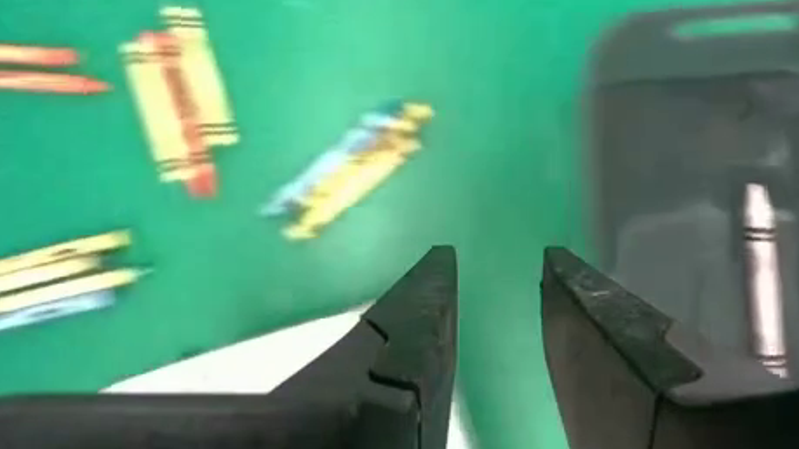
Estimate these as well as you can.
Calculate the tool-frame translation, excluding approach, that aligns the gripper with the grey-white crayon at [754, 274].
13.5 cm to the right; 8.3 cm down.
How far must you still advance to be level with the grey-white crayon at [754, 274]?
14.6 cm.
